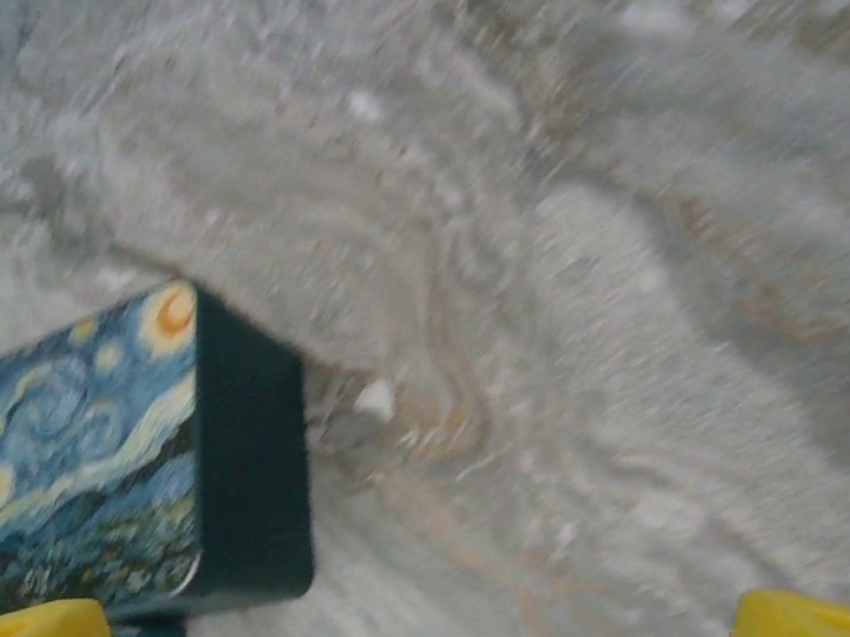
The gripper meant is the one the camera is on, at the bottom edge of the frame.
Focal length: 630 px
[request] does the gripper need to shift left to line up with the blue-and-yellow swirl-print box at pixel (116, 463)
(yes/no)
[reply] yes
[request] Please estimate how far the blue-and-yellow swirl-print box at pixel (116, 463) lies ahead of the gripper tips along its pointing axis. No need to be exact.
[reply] about 14 centimeters
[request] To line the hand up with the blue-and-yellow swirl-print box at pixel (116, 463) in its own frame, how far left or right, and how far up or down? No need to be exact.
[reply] 12 centimeters to the left / 6 centimeters down
